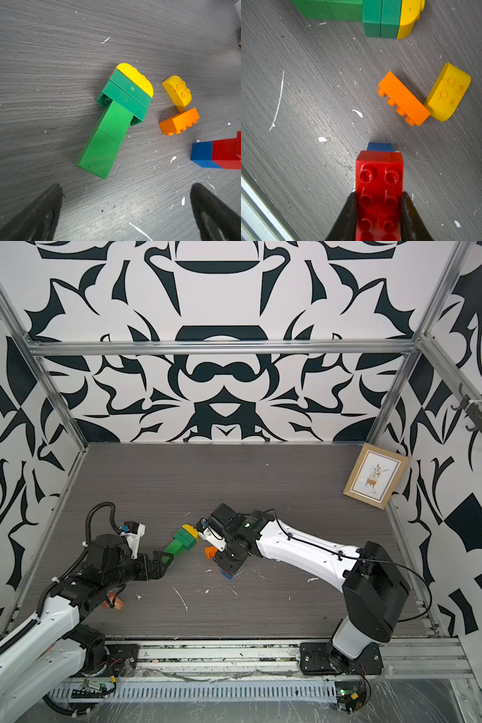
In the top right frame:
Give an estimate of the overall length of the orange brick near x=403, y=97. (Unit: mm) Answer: Approx. 62 mm.
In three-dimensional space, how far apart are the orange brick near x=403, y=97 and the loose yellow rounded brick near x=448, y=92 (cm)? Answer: Approx. 5.5 cm.
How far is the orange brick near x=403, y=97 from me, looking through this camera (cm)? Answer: Approx. 14.5 cm.
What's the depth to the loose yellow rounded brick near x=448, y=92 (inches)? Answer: Approx. 6.1 in.
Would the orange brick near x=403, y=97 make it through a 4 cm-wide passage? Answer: Yes.
